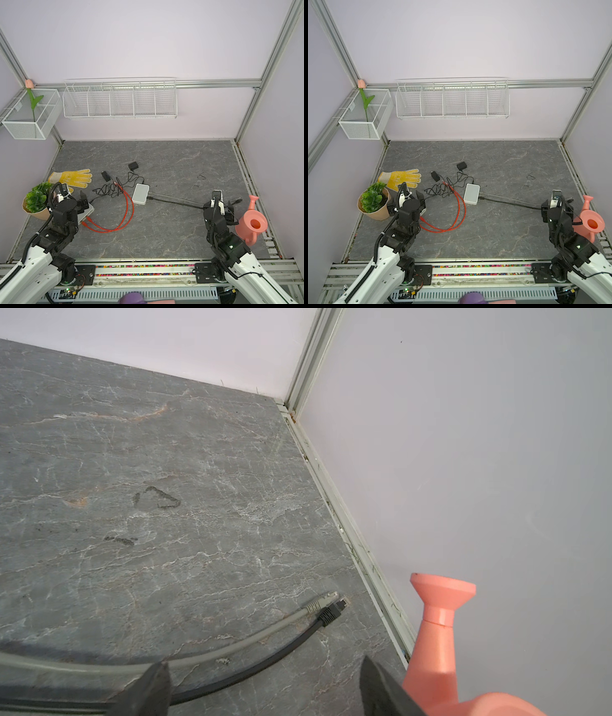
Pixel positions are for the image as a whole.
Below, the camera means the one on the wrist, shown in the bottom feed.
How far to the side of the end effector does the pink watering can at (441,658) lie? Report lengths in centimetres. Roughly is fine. right by 12 centimetres
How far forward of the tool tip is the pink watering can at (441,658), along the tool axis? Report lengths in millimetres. ~70 millimetres
